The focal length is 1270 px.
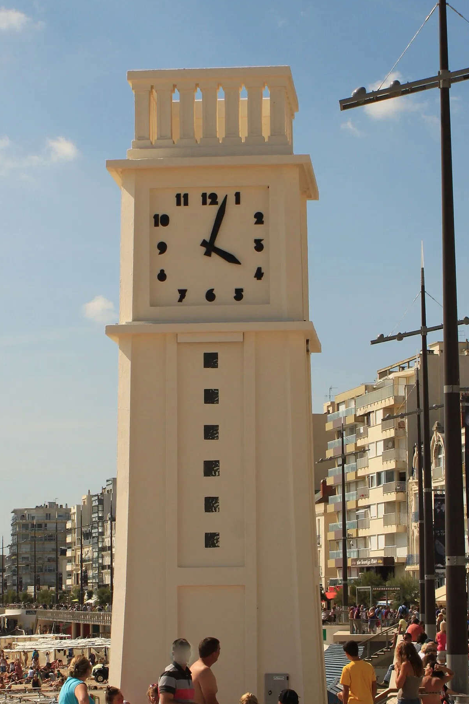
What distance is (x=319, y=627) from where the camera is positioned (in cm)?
1398

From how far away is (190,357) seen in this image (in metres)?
14.3

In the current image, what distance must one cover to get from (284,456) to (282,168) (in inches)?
131

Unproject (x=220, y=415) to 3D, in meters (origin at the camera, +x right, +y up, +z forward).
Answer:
(-0.16, -0.71, 14.15)

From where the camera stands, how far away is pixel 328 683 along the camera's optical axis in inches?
812

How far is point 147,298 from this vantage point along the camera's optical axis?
47.5ft

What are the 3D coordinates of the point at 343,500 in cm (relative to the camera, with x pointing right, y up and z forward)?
(402, -545, 4701)

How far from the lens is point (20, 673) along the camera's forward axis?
63328 millimetres

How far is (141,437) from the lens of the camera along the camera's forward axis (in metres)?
14.2

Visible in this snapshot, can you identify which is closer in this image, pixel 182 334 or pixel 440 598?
pixel 182 334

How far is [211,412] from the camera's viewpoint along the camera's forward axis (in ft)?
46.4

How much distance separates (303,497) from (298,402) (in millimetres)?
1058

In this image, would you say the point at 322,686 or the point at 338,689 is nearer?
the point at 322,686

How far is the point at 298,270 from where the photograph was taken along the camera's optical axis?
14.5 meters

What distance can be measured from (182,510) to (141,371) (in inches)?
64.2

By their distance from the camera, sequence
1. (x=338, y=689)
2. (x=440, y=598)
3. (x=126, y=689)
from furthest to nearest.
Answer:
(x=440, y=598), (x=338, y=689), (x=126, y=689)

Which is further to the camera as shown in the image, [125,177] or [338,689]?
[338,689]

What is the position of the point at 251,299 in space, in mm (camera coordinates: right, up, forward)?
(187, 595, 14433)

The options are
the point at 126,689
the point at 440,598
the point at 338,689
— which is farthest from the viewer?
the point at 440,598

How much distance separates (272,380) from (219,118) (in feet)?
10.5

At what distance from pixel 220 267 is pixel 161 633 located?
4.14 metres

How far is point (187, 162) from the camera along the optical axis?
1452 centimetres

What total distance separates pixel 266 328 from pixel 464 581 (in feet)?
11.7
